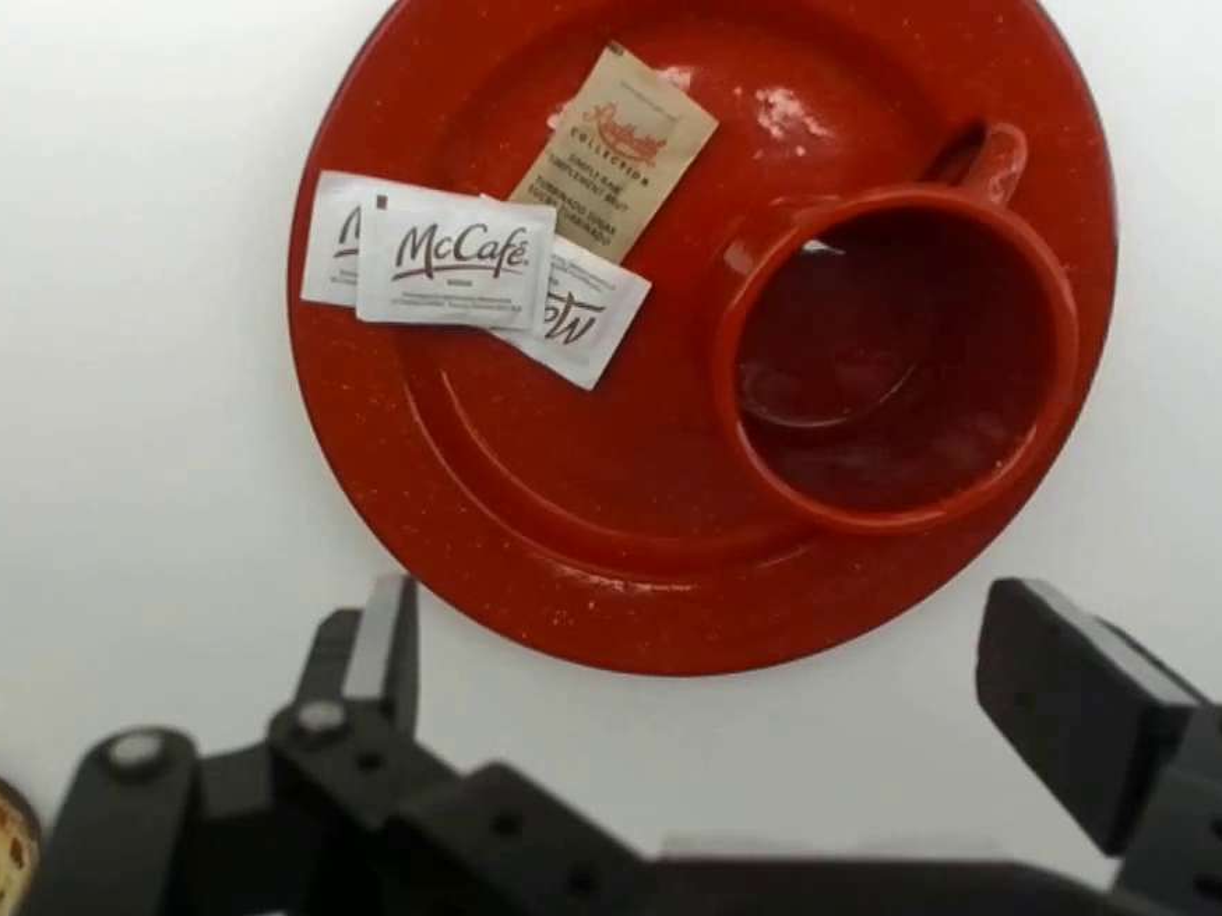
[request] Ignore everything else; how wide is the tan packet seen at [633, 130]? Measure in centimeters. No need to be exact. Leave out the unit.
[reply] 6
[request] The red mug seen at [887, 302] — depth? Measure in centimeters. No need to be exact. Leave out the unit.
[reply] 34
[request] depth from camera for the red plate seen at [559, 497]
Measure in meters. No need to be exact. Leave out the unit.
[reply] 0.37
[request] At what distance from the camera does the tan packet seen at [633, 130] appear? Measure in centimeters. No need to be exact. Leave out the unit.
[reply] 33
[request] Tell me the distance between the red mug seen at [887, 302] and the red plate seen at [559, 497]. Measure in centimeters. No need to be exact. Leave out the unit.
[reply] 13
